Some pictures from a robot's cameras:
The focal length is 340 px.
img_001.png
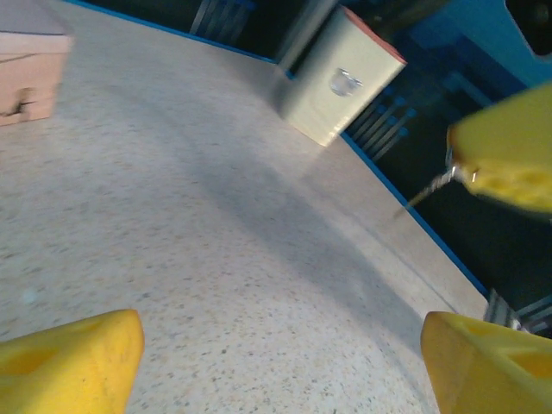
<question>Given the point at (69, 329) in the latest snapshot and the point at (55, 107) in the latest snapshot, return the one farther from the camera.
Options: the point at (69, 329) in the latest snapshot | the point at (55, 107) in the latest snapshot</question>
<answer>the point at (55, 107) in the latest snapshot</answer>
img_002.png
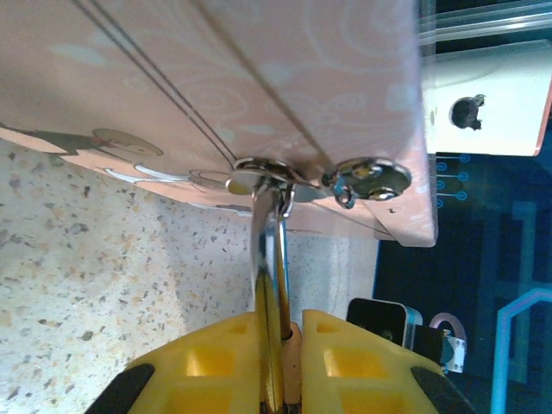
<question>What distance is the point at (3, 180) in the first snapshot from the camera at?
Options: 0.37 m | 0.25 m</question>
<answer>0.25 m</answer>
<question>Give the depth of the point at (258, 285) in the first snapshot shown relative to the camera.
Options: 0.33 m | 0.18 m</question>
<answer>0.33 m</answer>
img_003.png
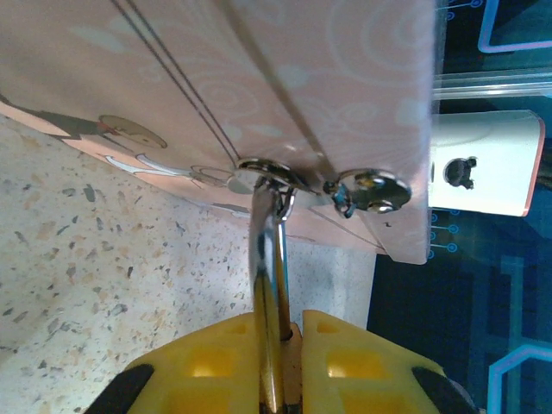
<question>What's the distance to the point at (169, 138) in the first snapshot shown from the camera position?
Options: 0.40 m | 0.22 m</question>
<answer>0.40 m</answer>
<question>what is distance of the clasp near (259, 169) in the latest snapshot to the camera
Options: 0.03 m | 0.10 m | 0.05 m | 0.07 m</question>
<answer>0.07 m</answer>
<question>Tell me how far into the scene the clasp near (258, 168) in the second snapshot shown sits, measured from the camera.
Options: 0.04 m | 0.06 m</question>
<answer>0.06 m</answer>
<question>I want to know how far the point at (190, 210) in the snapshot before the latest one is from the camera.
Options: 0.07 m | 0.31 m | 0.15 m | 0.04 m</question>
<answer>0.15 m</answer>
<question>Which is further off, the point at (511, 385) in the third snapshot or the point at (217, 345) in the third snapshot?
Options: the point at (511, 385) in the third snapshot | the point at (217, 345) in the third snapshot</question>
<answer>the point at (511, 385) in the third snapshot</answer>
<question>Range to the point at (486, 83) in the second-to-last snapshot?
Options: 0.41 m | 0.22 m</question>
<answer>0.41 m</answer>
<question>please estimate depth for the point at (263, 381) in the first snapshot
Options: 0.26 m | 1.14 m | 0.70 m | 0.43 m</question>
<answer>0.26 m</answer>
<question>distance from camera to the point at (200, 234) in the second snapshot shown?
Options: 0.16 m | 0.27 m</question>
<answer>0.16 m</answer>
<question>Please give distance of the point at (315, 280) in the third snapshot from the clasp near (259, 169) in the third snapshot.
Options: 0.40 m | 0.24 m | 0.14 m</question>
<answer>0.24 m</answer>
